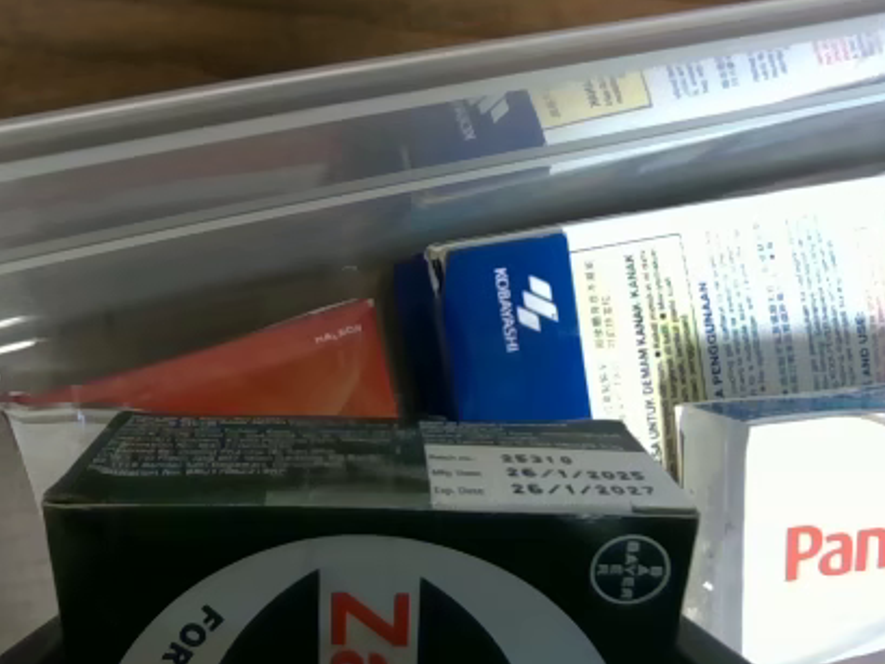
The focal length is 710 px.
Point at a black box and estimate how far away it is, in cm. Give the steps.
Position in the image: (368, 591)
Edges: (59, 589), (682, 589)
Span in the image = 682 − 59 = 623 px
Actual span ≈ 6.0 cm
Depth = focal length × actual span / span in the image = 710 × 6.0 / 623 = 6.8 cm
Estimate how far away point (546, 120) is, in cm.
17.3
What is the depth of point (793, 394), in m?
0.152
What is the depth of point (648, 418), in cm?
15.4
